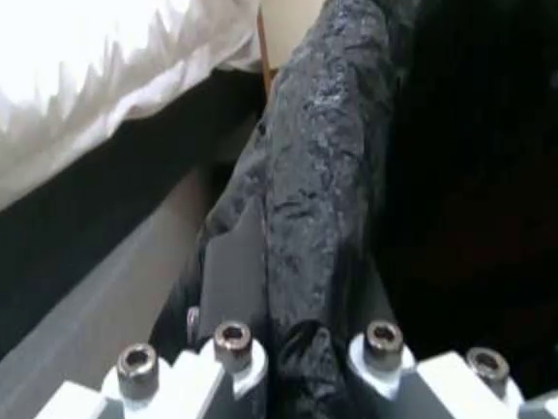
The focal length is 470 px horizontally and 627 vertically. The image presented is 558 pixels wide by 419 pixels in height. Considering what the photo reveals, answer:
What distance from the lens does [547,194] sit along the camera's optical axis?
0.210m

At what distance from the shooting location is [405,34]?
0.139 metres

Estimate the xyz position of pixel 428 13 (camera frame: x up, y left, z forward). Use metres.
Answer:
(0.046, -0.046, 0.151)

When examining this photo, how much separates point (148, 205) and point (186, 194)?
0.566 ft

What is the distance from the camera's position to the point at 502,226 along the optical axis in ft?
0.711

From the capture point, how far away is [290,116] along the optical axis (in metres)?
0.120

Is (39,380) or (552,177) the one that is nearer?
(552,177)

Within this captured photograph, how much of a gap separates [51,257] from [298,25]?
60.9cm

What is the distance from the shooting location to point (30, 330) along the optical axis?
47.6cm

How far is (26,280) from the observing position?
18.39 inches

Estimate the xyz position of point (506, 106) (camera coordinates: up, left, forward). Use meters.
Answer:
(0.030, -0.090, 0.194)

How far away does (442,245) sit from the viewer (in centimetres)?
21.5

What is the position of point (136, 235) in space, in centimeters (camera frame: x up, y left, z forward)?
(-2.8, 20.7, 66.9)

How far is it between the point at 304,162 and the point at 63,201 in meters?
0.480

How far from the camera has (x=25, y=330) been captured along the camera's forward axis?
0.469 m

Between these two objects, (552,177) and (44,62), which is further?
(44,62)

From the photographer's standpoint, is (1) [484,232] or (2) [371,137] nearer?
(2) [371,137]

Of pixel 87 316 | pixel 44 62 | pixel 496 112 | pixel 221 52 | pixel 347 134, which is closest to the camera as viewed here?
pixel 347 134

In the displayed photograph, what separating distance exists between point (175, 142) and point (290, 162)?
0.685 meters

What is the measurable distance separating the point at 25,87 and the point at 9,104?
2.6 cm

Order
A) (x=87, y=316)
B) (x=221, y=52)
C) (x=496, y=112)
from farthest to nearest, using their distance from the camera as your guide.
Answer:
(x=221, y=52) → (x=87, y=316) → (x=496, y=112)

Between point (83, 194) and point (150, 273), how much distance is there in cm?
17.2

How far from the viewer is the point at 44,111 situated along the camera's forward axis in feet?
1.399
